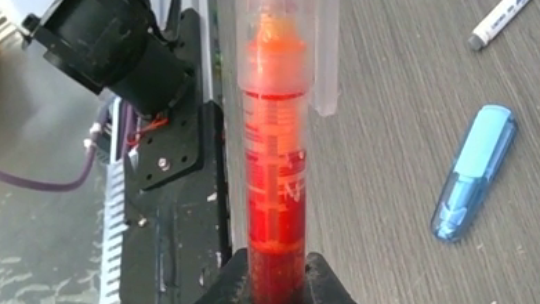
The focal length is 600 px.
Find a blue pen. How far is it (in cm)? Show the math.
Location: (488, 138)
Opposite edges: (442, 240), (503, 107)
Size in the image = √((503 - 442)² + (240 - 107)²) = 146 px
Real size ≈ 8.9 cm
Depth = focal length × real size / size in the image = 600 × 8.9 / 146 = 36.6 cm
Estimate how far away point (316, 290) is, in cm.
11.1
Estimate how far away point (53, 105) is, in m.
0.697
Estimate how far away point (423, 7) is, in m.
0.449
